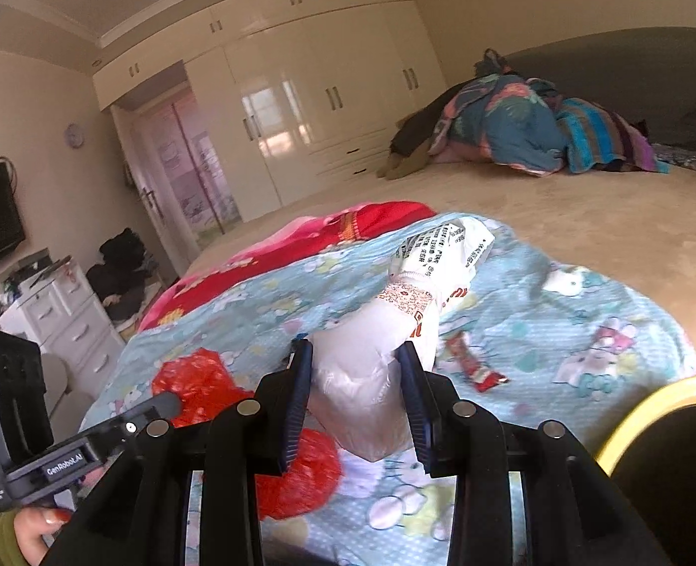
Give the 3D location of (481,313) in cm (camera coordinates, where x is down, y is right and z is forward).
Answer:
(4.1, 17.3, 37.2)

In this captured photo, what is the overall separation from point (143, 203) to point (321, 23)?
243.0 centimetres

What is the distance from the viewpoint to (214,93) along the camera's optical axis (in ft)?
7.254

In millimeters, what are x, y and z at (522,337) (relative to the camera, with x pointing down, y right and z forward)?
(64, 201, 310)

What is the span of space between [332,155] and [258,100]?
890 millimetres

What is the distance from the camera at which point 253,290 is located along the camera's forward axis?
67.2 centimetres

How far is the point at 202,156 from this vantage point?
309.5 centimetres

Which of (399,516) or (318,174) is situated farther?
(318,174)

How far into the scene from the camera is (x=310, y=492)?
0.138m

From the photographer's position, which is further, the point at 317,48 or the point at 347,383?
the point at 317,48

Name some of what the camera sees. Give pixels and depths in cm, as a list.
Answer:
- white printed plastic bag (408,290): 14.3 cm
- red wrapper (478,371): 29.6 cm

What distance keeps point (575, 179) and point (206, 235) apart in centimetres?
372.3

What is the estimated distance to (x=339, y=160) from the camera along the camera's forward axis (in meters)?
2.728

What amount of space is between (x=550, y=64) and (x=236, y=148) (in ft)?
8.478

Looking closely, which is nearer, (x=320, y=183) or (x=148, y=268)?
(x=148, y=268)

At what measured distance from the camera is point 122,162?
219.9 centimetres

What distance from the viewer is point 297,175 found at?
8.890 feet

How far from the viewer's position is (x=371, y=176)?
73.50 inches
